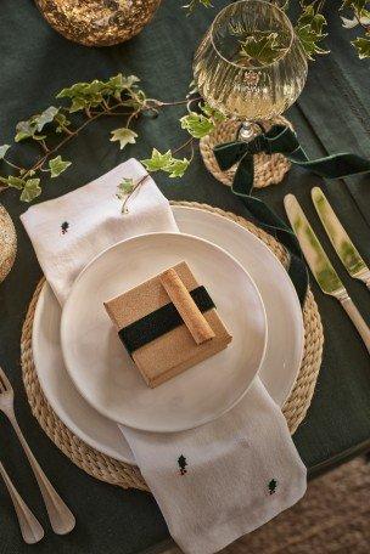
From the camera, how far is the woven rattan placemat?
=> It's roughly 0.967 meters from the lens.
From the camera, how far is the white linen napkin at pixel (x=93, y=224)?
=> It's roughly 1.031 meters from the lens.
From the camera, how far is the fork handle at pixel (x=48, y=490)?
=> It's roughly 0.972 meters from the lens.
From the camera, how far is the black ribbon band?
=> It's roughly 0.948 meters from the lens.
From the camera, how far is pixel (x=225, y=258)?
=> It's roughly 0.998 meters from the lens.
